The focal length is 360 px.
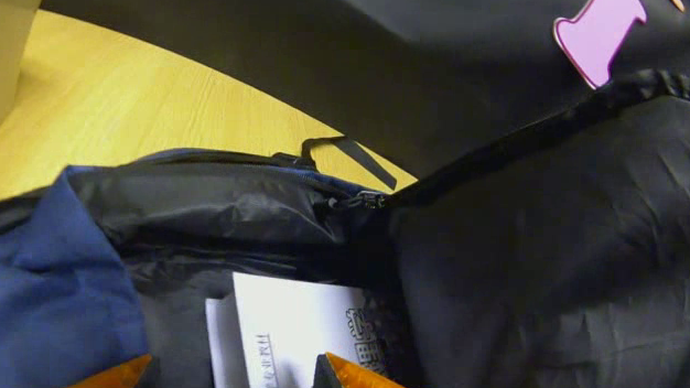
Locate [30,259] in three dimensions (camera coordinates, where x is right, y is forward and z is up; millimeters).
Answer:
(-131, 101, -30)

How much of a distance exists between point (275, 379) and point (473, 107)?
0.48 m

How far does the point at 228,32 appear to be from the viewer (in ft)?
1.22

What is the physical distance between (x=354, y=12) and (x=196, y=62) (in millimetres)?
215

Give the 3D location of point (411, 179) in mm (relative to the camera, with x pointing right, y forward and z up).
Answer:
(117, 599, 30)

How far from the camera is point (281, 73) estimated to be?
429mm

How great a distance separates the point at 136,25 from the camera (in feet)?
1.09

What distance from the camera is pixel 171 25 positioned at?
347 millimetres

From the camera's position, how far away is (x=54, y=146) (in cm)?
18.1

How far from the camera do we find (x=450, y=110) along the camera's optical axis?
49.3cm

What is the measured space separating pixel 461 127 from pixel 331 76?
0.22 metres

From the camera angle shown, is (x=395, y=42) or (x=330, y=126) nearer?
(x=395, y=42)

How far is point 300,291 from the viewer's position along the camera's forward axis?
0.17 m

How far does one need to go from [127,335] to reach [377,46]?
42.7 centimetres

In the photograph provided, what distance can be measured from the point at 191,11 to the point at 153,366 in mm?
416

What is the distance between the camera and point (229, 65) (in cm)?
41.0

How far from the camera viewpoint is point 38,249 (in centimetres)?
10.3

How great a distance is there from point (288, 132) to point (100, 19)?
301mm

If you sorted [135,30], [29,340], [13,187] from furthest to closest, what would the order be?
1. [135,30]
2. [13,187]
3. [29,340]

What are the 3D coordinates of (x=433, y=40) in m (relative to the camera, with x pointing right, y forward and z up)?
(0.127, 0.401, 0.220)

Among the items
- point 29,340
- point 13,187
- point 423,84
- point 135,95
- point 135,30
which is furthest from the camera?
point 423,84

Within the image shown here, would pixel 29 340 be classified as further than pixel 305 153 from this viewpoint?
No

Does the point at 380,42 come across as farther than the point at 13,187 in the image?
Yes
